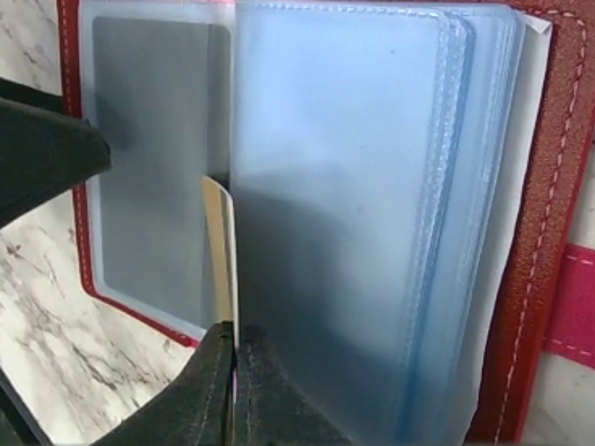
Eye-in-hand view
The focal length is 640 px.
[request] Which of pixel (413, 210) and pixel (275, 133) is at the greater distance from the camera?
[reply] I'd go with pixel (275, 133).
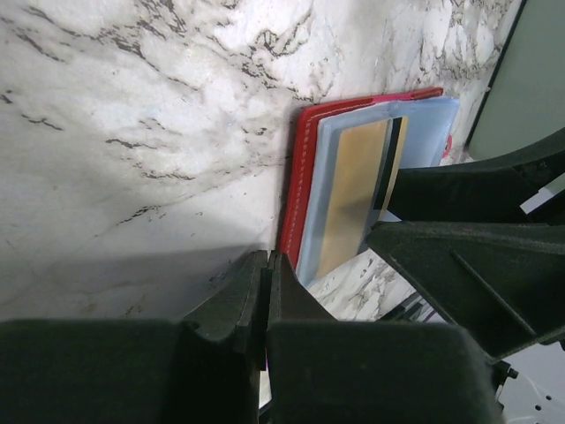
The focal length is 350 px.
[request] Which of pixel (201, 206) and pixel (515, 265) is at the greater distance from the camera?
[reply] I'd go with pixel (515, 265).
